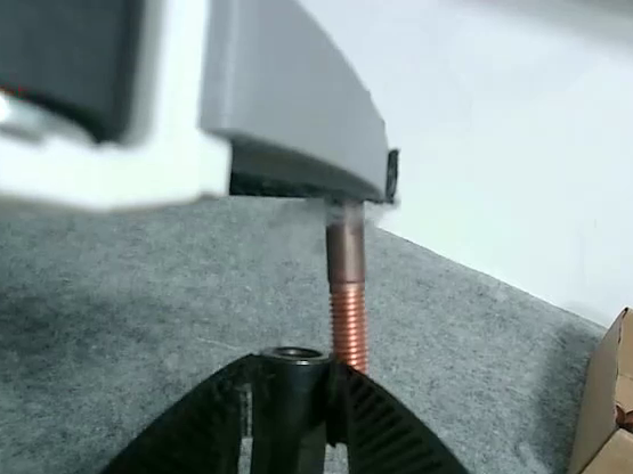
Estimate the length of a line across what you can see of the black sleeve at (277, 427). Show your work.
Actual size ~ 1.7 cm
Edges: (251, 427), (327, 427)
Size in the image = 327 - 251 = 76 px
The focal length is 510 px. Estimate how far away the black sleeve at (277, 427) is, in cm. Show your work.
Distance from the camera = focal length * actual size / size in the image = 510 * 1.7 / 76 = 11.4 cm
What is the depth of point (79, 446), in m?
0.232
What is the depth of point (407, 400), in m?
0.308
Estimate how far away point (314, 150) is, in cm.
7.6
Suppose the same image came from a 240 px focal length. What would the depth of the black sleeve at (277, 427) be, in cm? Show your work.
Distance from the camera = focal length * actual size / size in the image = 240 * 1.7 / 76 = 5.4 cm
